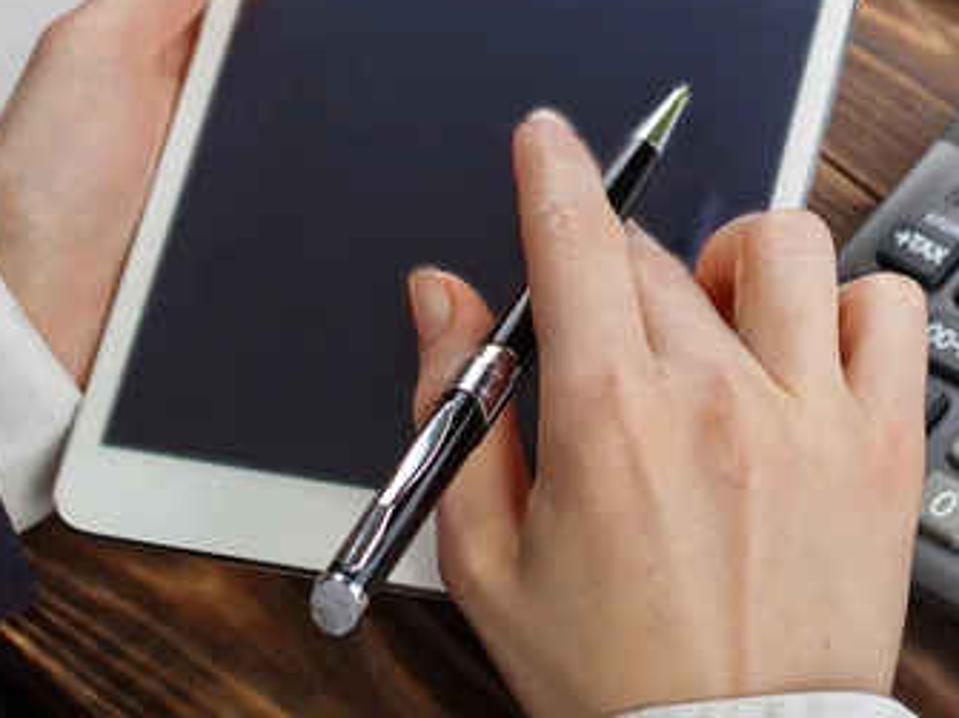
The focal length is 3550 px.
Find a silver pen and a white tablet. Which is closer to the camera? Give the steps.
Silver pen: at (465, 413), depth ~ 64.2 cm
White tablet: at (436, 67), depth ~ 73.7 cm
Depths: 64.2 < 73.7
Closer: silver pen
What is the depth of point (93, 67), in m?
0.74
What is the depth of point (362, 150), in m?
0.73
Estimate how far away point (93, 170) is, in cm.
73.4
